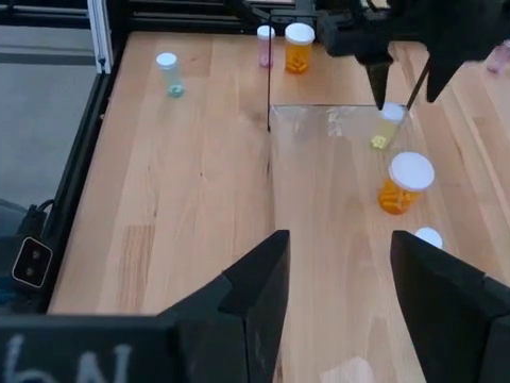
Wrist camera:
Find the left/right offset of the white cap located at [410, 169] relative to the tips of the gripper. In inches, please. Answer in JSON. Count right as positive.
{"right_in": 4}
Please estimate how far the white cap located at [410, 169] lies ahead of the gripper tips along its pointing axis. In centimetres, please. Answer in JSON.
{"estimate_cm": 25}
